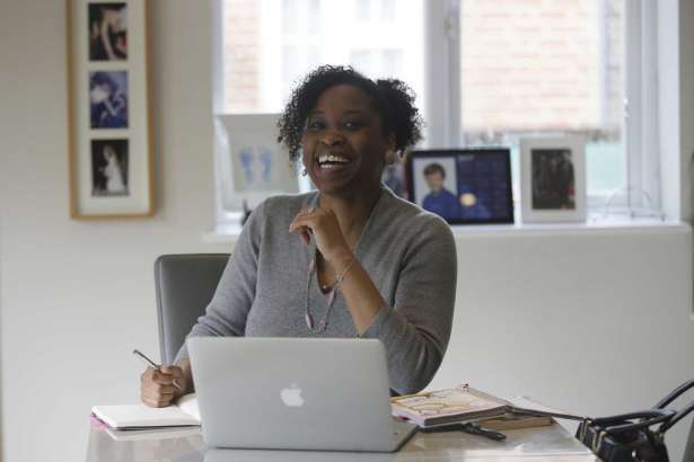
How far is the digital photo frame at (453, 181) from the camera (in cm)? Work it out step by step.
Edge pixels: (405, 185), (512, 185)
Actual size ≈ 29.3 cm
Size in pixels = 512 - 405 = 107 px
Focal length ≈ 1670 px
Depth = focal length · actual size / size in pixels = 1670 · 29.3 / 107 = 457.3 cm
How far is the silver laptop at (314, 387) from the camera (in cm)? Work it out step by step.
Edge pixels: (201, 424), (414, 426)
Actual size ≈ 34.8 cm
Size in pixels = √((414 - 201)² + (426 - 424)²) = 213 px
Depth = focal length · actual size / size in pixels = 1670 · 34.8 / 213 = 272.8 cm
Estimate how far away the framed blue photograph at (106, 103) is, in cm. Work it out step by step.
Edge pixels: (109, 70), (109, 128)
Actual size ≈ 15.4 cm
Size in pixels = 128 - 70 = 58 px
Depth = focal length · actual size / size in pixels = 1670 · 15.4 / 58 = 443.4 cm
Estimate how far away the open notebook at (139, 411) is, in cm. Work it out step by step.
Edge pixels: (92, 415), (197, 402)
Actual size ≈ 19.9 cm
Size in pixels = √((197 - 92)² + (415 - 402)²) = 106 px
Depth = focal length · actual size / size in pixels = 1670 · 19.9 / 106 = 313.5 cm
